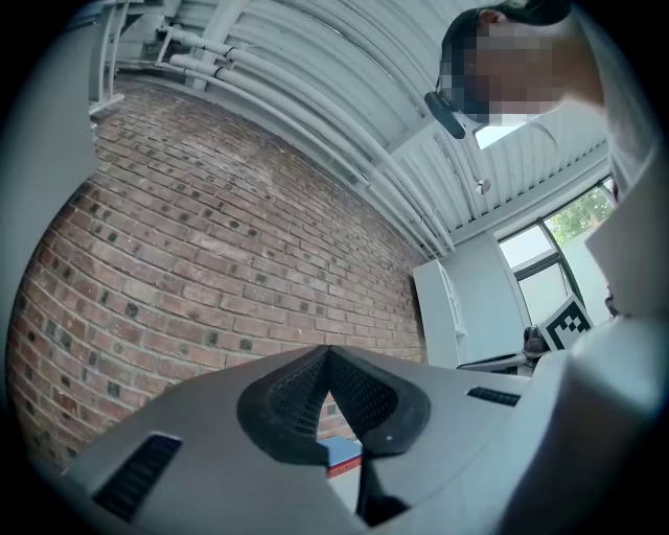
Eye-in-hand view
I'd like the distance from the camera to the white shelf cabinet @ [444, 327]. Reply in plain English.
From where the picture was taken, the white shelf cabinet @ [444, 327] is about 106.8 cm away.
